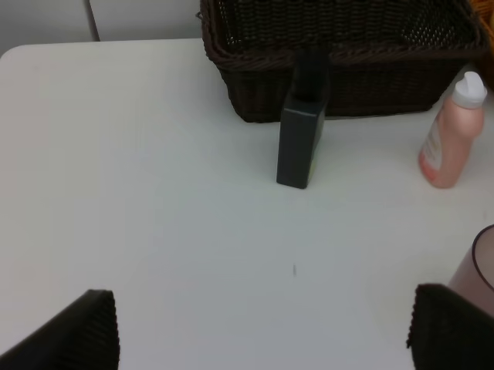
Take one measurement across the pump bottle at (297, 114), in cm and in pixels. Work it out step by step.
Real size ~ 4.0 cm
Edge pixels: (281, 111), (323, 121)
Apparent size = sqrt((323 - 281)**2 + (121 - 111)**2) = 43 px
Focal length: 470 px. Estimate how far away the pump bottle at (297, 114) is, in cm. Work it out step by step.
Distance = focal length * real size / apparent size = 470 * 4.0 / 43 = 43.7 cm
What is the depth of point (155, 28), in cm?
67.0
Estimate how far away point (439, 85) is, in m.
0.521
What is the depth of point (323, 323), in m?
0.391
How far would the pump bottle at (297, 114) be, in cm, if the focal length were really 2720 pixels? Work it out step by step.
Distance = focal length * real size / apparent size = 2720 * 4.0 / 43 = 253.0 cm
